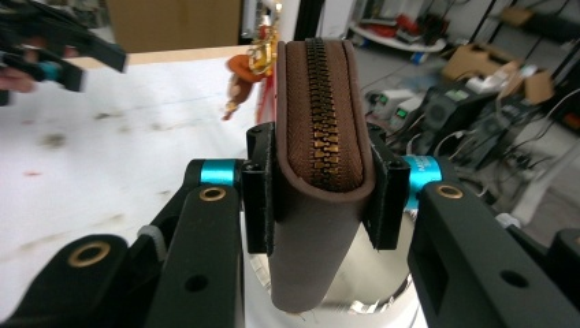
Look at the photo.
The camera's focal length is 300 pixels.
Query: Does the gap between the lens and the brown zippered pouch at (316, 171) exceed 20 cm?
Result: No
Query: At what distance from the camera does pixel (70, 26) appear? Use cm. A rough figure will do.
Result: Approx. 31 cm
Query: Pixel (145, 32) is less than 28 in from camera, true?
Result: No
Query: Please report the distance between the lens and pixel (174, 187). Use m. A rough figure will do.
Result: Approx. 0.32 m
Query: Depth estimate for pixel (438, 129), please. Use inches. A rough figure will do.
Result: Approx. 56 in
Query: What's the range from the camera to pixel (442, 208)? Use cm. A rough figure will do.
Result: Approx. 7 cm
